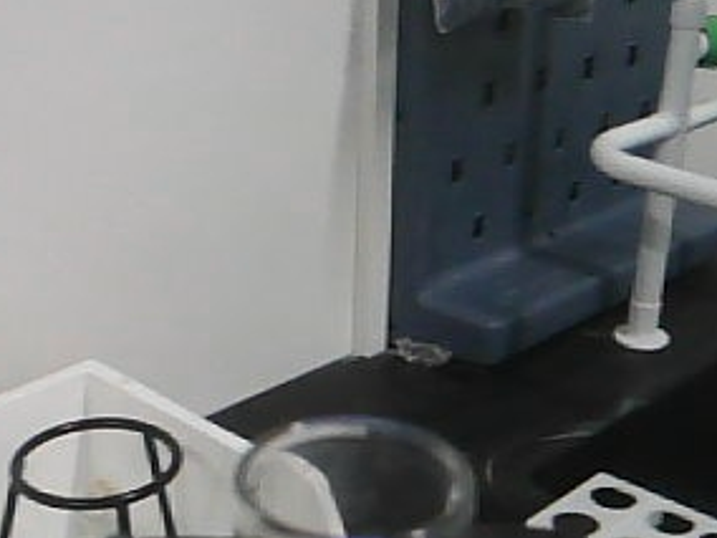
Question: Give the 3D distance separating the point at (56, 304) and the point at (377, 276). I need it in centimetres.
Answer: ~28.0 centimetres.

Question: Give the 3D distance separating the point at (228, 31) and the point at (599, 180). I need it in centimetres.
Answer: ~44.7 centimetres.

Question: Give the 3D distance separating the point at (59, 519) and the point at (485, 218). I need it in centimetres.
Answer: ~53.0 centimetres.

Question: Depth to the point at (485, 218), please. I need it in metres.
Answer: ~1.024 metres.

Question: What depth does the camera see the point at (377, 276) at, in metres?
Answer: ~0.973 metres.

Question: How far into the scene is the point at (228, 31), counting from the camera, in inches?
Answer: ~32.3 inches.

